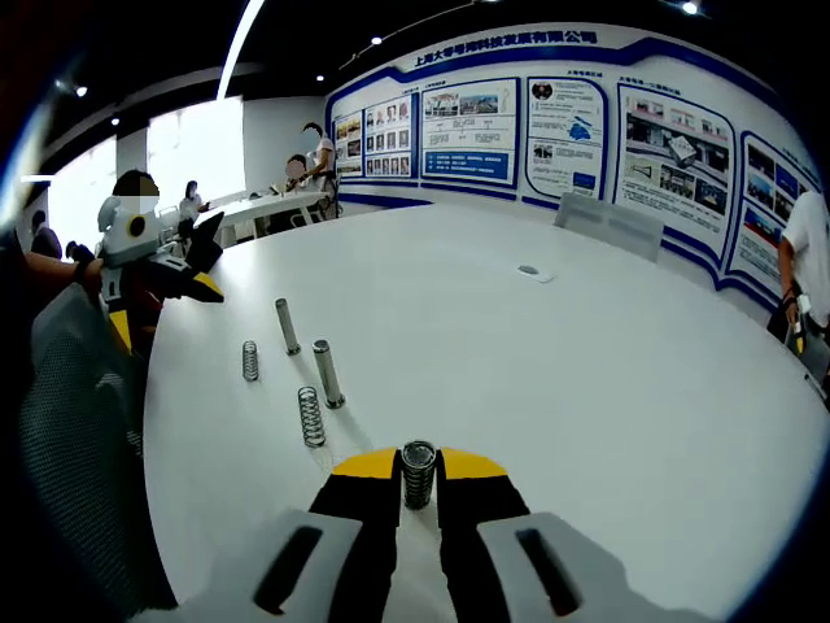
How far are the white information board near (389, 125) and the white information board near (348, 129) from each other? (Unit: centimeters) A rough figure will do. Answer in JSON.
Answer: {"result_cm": 102}
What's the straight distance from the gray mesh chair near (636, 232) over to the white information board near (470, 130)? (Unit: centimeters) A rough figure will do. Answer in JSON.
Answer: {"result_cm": 199}
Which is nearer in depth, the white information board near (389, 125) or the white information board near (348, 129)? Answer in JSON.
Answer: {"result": "white information board near (389, 125)"}
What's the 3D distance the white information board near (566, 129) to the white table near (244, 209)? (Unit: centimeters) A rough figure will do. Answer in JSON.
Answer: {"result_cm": 253}
